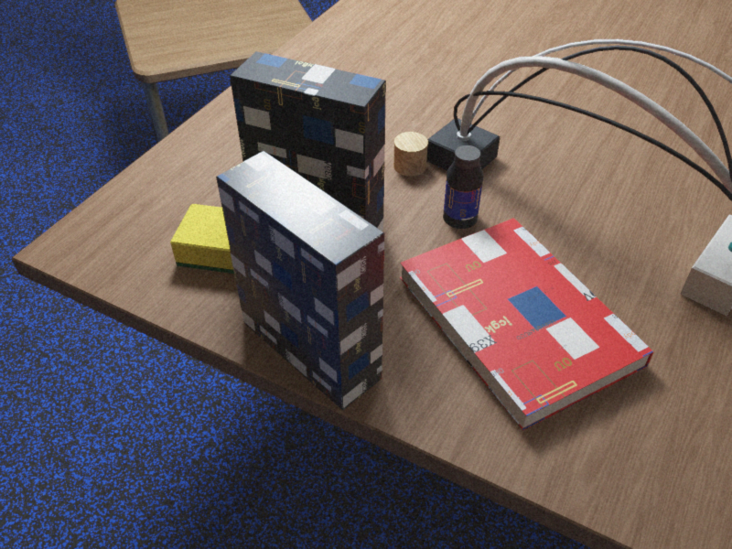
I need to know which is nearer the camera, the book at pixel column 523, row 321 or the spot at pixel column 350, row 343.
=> The spot at pixel column 350, row 343
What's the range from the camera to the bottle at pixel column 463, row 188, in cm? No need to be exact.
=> About 87 cm
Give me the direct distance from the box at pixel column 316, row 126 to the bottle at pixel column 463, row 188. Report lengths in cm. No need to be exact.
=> About 20 cm
